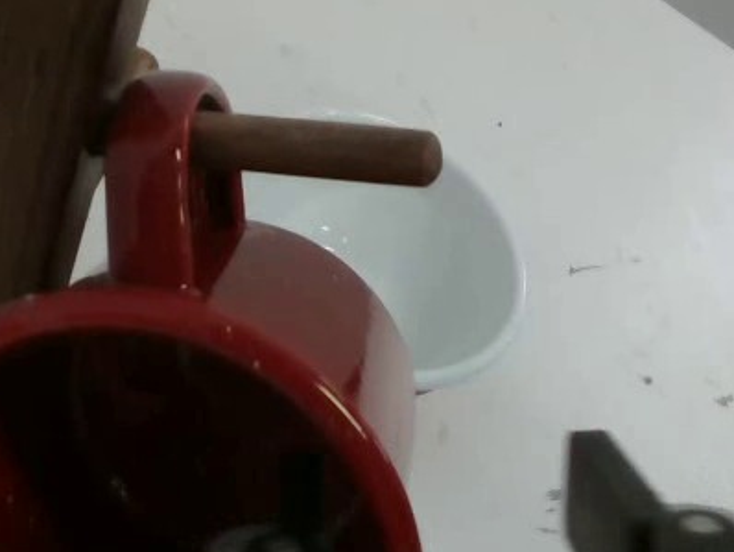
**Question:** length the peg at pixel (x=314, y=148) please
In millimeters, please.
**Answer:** Looks like 41 millimeters.

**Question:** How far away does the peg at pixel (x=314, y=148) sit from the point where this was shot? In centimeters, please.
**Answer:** Its depth is about 18.1 centimeters.

